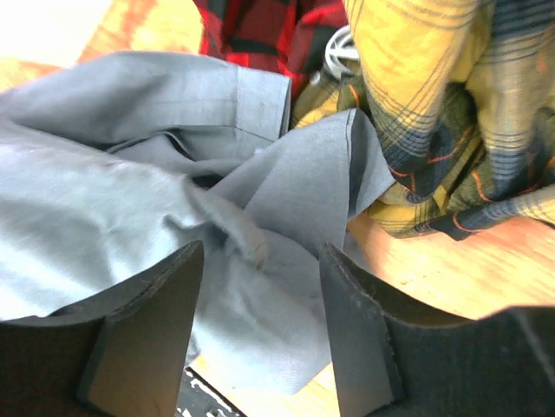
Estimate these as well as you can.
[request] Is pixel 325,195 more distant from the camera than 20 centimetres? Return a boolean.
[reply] true
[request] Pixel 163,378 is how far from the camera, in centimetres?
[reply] About 10 centimetres from the camera.
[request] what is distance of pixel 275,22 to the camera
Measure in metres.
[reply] It's about 0.28 metres away.
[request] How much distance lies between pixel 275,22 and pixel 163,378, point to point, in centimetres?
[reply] Best guess: 27 centimetres.
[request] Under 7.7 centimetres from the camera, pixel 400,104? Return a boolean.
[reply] false
